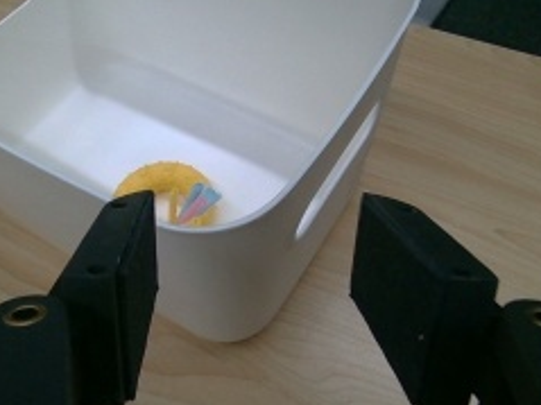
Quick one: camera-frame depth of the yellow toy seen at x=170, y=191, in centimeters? From the viewpoint of this photo, the yellow toy seen at x=170, y=191 is 32.0 cm away.
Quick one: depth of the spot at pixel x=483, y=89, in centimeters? From the viewpoint of this photo, the spot at pixel x=483, y=89 is 39.8 cm away.
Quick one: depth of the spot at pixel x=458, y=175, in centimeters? From the viewpoint of this photo, the spot at pixel x=458, y=175 is 35.3 cm away.
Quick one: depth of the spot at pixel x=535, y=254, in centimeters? From the viewpoint of this photo, the spot at pixel x=535, y=254 is 32.1 cm away.
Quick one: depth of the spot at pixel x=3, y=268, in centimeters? From the viewpoint of this photo, the spot at pixel x=3, y=268 is 31.1 cm away.
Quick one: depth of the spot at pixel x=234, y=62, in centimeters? From the viewpoint of this photo, the spot at pixel x=234, y=62 is 35.1 cm away.
